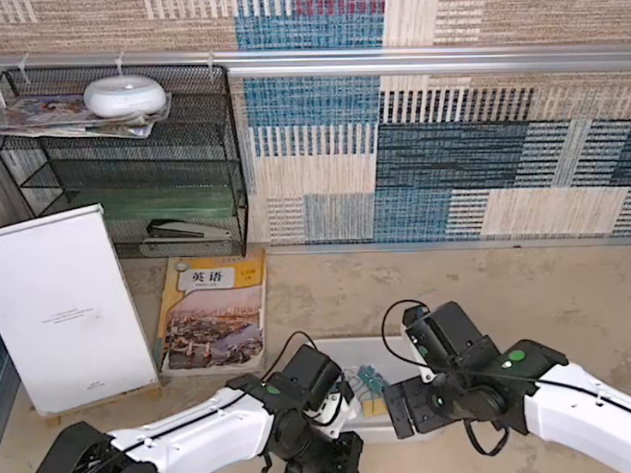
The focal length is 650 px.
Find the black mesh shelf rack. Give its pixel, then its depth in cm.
(174, 191), 111.5 cm
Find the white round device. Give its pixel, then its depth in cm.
(126, 97), 87.7 cm
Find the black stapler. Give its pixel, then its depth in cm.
(164, 226), 112.4 cm
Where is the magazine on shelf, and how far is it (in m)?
(69, 116), 0.917 m
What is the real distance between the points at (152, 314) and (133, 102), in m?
0.37
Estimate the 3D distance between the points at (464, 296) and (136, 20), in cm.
67.9
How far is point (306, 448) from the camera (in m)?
0.77
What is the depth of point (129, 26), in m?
0.92
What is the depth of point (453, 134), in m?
1.09
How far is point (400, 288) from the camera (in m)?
1.18
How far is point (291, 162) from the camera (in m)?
1.13
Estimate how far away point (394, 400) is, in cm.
79.3
